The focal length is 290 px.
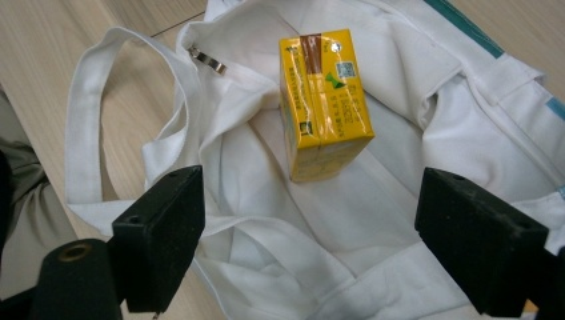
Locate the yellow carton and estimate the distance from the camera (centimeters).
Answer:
[324, 100], 14.8 centimeters

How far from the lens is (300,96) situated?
0.487 feet

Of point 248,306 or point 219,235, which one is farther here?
point 219,235

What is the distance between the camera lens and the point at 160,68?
0.887 feet

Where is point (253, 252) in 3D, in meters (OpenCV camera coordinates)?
(-0.019, 0.063, 0.200)

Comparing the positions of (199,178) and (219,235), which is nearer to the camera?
(199,178)

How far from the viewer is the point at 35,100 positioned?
253 mm

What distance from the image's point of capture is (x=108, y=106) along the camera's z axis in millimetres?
256

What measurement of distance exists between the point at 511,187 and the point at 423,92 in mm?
86

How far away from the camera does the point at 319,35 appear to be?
15.7 centimetres

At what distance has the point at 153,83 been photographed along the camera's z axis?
265 millimetres

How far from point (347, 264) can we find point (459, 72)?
172 mm

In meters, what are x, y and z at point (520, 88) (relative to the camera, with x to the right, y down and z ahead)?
(0.168, -0.051, 0.202)

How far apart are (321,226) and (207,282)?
0.101 meters

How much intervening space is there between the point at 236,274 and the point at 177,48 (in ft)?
0.537

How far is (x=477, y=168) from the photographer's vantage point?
20.0 centimetres

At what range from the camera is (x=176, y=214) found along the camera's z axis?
7.6 cm

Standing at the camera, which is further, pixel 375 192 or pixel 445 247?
pixel 375 192
